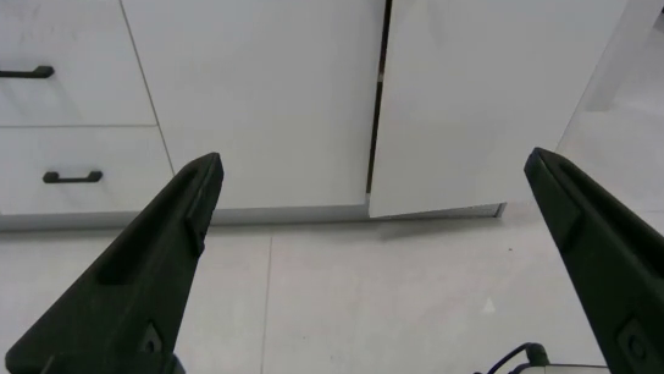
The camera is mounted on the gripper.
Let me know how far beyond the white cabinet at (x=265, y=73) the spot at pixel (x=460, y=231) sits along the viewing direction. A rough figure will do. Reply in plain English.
Depth difference is 271 mm.
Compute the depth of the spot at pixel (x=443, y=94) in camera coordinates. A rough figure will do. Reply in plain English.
Roughly 690 mm.
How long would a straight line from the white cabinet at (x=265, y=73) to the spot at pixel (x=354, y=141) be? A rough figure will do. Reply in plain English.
Around 200 mm.
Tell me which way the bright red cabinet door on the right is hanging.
The cabinet door is white, not red.
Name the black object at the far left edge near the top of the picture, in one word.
Handle
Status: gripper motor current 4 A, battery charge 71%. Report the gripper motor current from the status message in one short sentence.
The gripper motor current is 4 A.
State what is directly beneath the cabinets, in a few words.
A pale floor
